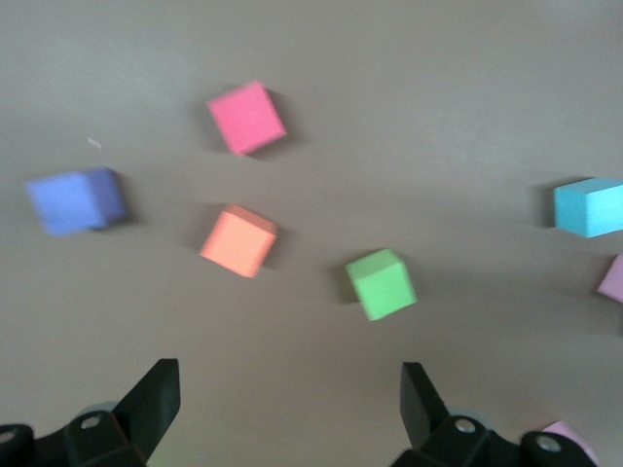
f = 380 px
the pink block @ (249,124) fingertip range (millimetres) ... 302
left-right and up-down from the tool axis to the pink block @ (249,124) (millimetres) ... left: 59; up: 161
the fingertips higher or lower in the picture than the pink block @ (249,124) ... lower
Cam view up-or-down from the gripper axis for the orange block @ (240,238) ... up
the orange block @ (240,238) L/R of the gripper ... left
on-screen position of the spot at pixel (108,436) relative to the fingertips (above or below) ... below
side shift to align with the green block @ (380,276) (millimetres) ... right: 89
